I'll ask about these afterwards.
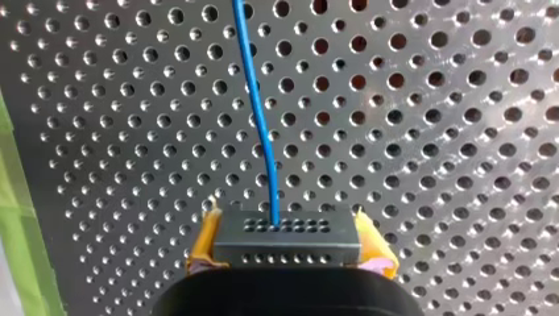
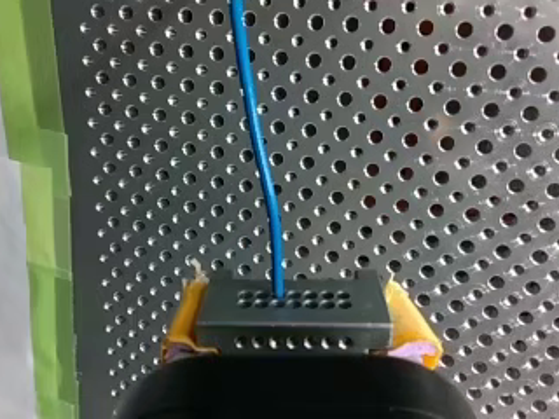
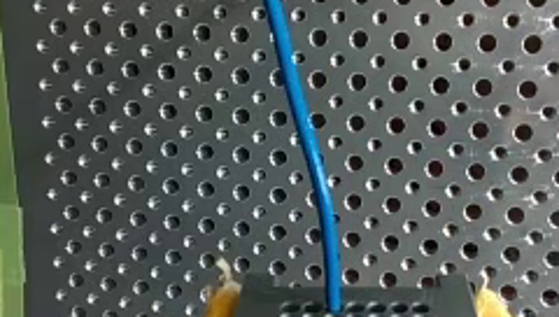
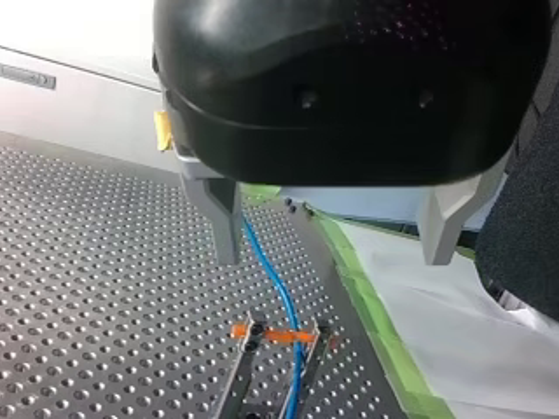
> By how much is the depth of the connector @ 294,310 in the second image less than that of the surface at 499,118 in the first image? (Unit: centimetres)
10.3 centimetres
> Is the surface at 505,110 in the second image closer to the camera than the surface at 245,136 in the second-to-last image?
yes
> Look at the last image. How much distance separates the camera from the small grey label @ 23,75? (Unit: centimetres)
108.4 centimetres
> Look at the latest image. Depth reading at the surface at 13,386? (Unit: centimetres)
33.9 centimetres
